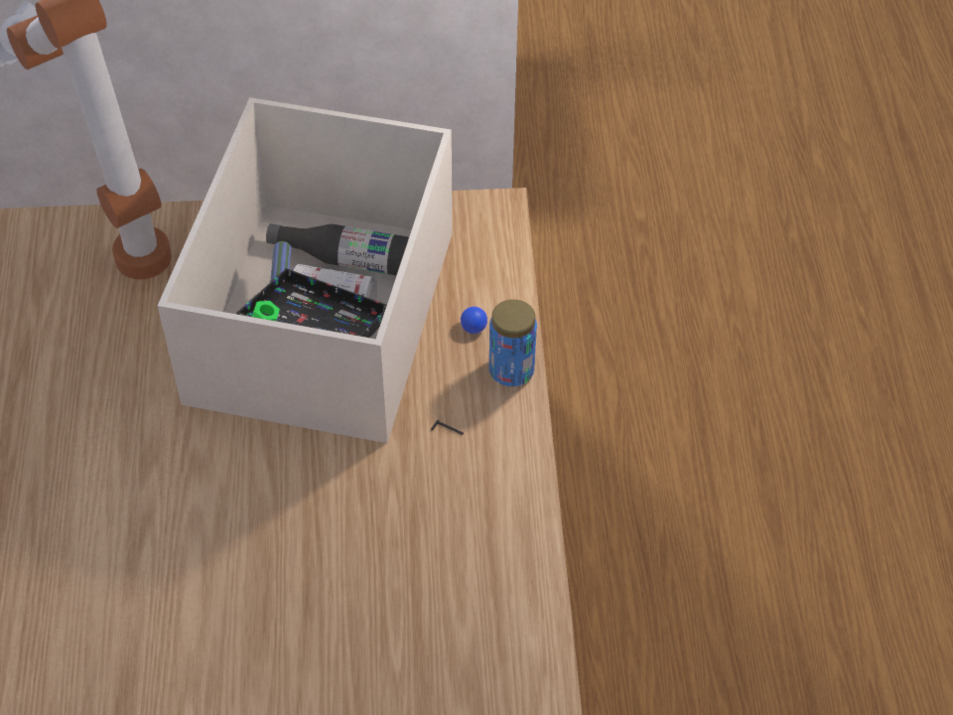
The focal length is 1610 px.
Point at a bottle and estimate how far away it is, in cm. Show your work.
Position in the image: (344, 245)
Edges: (332, 264), (339, 225)
Apparent size = sqrt((339 - 332)^2 + (264 - 225)^2) = 40 px
Physical size ≈ 5.9 cm
Distance from the camera = focal length * physical size / apparent size = 1610 * 5.9 / 40 = 237.5 cm
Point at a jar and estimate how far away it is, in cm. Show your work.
Position in the image: (512, 343)
Edges: (489, 342), (535, 343)
Apparent size = sqrt((535 - 489)^2 + (343 - 342)^2) = 46 px
Physical size ≈ 6.3 cm
Distance from the camera = focal length * physical size / apparent size = 1610 * 6.3 / 46 = 220.5 cm
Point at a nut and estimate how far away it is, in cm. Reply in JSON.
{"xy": [266, 309], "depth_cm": 219.0}
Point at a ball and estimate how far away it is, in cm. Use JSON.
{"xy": [474, 320], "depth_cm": 231.7}
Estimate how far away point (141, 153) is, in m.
2.89
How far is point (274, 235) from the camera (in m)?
2.40
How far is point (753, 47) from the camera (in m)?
4.03
